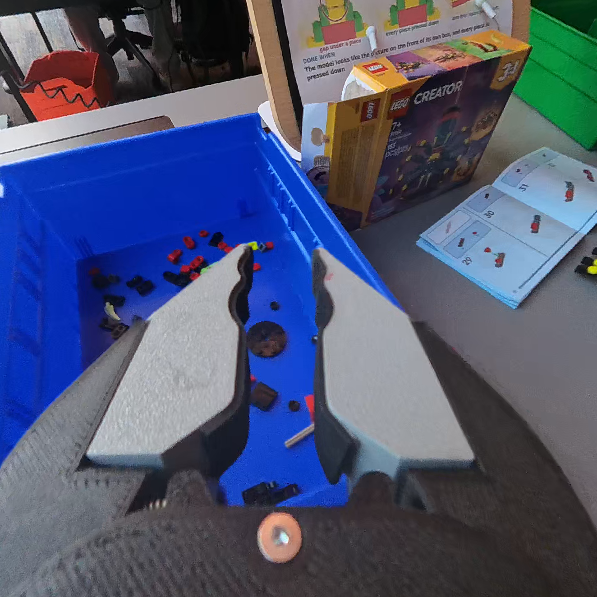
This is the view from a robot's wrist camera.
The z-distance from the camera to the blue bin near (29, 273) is 0.250 m.
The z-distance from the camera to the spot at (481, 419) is 0.073 m.
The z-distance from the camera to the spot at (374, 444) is 0.067 m.
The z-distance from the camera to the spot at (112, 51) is 2.042 m.
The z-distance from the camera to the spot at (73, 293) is 0.306 m.
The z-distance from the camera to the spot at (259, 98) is 0.536 m.
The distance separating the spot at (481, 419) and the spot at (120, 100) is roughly 2.493 m.
